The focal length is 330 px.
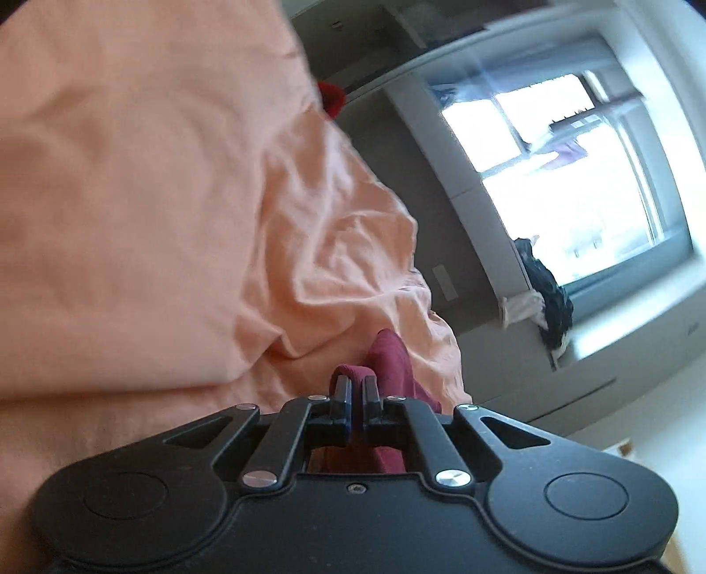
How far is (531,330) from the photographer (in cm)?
165.4

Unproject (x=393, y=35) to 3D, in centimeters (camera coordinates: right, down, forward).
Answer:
(21.4, -174.7, 162.0)

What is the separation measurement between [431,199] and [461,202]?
56.7 cm

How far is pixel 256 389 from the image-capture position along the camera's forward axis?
19.5cm

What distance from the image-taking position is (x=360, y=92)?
4.634 feet

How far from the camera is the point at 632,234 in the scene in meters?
1.98

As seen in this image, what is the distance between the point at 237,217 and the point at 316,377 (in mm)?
132

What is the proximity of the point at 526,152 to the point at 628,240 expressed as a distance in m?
1.15

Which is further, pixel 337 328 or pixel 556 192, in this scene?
pixel 556 192

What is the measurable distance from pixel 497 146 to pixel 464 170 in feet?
2.70

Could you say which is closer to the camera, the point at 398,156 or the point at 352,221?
the point at 352,221

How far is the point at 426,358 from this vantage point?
1.507ft

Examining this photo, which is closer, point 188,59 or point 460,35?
point 188,59

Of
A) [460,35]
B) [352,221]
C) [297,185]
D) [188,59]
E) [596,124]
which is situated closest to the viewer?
[188,59]

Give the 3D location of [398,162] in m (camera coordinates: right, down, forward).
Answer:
(0.258, -0.973, 2.112)

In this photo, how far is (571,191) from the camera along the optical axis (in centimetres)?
209.9

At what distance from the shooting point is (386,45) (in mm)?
1815

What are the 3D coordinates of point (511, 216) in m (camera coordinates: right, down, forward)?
(1.128, -0.658, 2.226)

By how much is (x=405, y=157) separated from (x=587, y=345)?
1.73 metres

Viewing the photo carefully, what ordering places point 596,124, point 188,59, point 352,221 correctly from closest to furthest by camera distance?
point 188,59
point 352,221
point 596,124

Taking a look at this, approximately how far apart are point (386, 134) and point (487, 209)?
3.195 ft

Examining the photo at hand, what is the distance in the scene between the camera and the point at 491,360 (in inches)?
69.21

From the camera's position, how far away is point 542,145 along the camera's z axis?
1.76 metres
